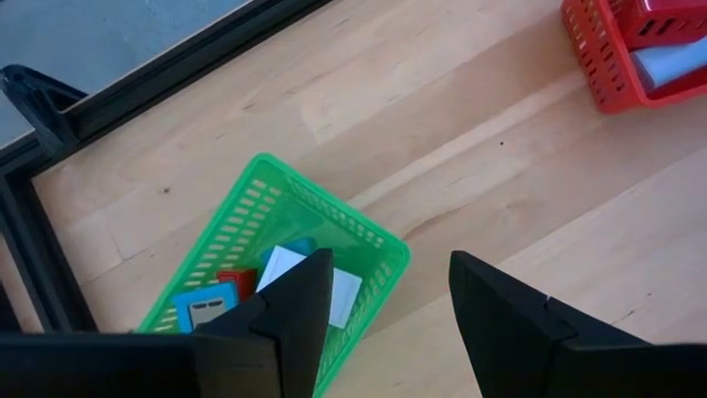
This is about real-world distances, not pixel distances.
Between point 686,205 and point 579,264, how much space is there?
8.7 cm

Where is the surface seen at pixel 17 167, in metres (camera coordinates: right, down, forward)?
(-0.262, -0.027, 0.273)

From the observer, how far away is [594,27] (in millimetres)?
227

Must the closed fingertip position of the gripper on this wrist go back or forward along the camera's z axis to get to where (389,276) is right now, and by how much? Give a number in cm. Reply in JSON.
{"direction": "forward", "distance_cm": 10.0}

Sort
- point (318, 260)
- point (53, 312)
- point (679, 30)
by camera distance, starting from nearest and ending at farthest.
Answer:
point (318, 260) → point (679, 30) → point (53, 312)

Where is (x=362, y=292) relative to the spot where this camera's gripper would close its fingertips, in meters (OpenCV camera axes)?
(-0.006, 0.044, 0.142)

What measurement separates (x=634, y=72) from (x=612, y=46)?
0.069 ft

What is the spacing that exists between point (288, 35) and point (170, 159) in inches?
5.37

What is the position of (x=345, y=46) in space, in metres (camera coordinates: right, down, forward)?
(-0.009, -0.122, 0.281)

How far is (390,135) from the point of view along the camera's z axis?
27.2cm

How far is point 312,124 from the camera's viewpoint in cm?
27.7

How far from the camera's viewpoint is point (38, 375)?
0.036 m

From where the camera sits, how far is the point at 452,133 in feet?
0.881

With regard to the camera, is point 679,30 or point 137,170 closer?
point 679,30

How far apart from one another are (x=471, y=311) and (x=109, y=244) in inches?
11.57

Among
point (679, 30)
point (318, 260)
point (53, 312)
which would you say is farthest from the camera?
point (53, 312)

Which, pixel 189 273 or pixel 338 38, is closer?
pixel 189 273

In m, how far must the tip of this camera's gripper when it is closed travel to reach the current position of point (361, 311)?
0.124

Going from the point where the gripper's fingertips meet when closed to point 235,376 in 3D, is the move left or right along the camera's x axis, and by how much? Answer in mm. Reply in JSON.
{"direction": "left", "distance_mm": 25}

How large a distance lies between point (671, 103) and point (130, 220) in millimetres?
375

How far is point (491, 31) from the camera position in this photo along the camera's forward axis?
10.76 inches

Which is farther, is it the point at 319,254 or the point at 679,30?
the point at 679,30

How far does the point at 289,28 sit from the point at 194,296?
213 mm

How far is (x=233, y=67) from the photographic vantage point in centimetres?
28.6

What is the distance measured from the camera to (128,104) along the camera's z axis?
10.99 inches

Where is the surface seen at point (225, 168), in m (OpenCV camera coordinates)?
(-0.102, -0.026, 0.279)

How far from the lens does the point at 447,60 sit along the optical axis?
274mm
